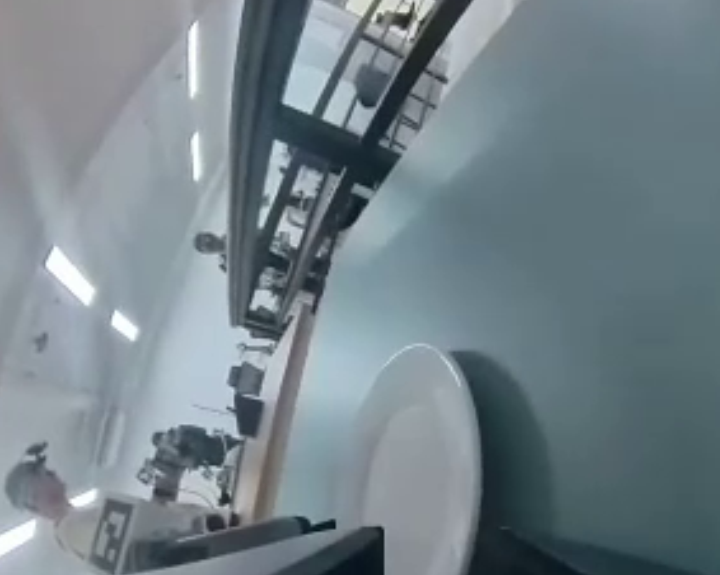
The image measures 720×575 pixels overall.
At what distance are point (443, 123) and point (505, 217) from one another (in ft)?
0.72

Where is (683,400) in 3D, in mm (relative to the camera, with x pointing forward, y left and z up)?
(70, -78, -26)

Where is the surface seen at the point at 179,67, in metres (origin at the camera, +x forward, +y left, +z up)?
(4.799, 2.459, 2.936)

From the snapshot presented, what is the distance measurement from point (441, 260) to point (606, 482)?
0.18 meters

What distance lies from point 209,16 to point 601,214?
248.62 inches

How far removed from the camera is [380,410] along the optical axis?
0.802 ft

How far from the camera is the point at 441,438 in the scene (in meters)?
0.17

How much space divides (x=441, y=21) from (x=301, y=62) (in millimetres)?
6025

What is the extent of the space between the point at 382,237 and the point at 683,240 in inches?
14.03

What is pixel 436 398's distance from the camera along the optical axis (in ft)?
0.61

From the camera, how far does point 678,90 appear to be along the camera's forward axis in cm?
10.1

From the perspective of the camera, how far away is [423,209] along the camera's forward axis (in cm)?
32.4

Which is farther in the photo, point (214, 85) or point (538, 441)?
point (214, 85)

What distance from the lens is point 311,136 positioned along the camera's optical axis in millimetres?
714

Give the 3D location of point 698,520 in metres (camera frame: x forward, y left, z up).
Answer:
(0.054, -0.073, -0.050)

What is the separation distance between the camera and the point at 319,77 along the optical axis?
568.0 centimetres

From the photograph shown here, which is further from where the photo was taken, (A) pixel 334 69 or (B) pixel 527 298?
(A) pixel 334 69

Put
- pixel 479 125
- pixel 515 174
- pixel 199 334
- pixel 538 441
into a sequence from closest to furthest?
pixel 538 441, pixel 515 174, pixel 479 125, pixel 199 334

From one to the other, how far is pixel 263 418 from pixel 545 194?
4.803 ft

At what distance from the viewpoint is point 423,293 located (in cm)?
25.9

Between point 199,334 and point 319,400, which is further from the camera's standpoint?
point 199,334

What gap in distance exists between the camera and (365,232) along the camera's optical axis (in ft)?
1.77

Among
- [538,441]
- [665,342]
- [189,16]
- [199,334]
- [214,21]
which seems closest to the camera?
[665,342]
